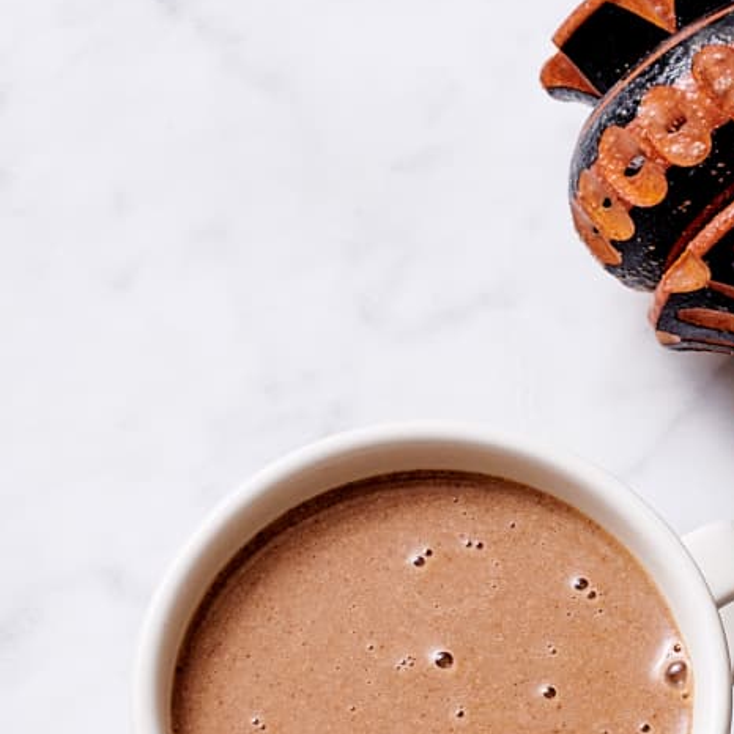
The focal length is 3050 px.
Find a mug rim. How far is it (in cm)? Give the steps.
Location: (530, 473)
Edges: (133, 685), (728, 662)
Span in the image = √((728 − 133)² + (685 − 662)²) = 595 px
Actual span ≈ 9.0 cm
Distance = focal length × actual span ÷ span in the image = 3050 × 9.0 ÷ 595 = 46.1 cm
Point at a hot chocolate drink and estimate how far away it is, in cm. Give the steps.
Location: (432, 703)
Edges: (177, 731), (687, 679)
Span in the image = √((687 − 177)² + (731 − 679)²) = 513 px
Actual span ≈ 7.8 cm
Distance = focal length × actual span ÷ span in the image = 3050 × 7.8 ÷ 513 = 46.4 cm
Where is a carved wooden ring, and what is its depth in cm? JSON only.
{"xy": [719, 118], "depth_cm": 50.8}
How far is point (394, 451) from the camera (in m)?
0.475
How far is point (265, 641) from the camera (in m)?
0.467
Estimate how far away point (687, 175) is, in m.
0.509
